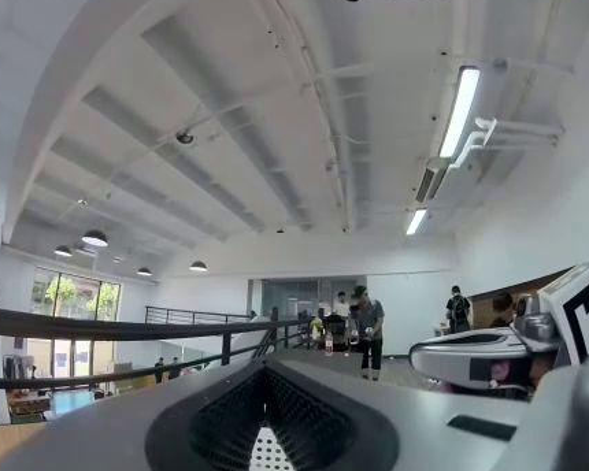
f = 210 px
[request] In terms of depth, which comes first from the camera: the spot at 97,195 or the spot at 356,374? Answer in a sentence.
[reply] That would be the spot at 356,374.
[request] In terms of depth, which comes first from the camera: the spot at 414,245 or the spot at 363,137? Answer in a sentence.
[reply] That would be the spot at 363,137.
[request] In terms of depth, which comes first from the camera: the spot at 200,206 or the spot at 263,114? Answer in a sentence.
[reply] That would be the spot at 263,114.
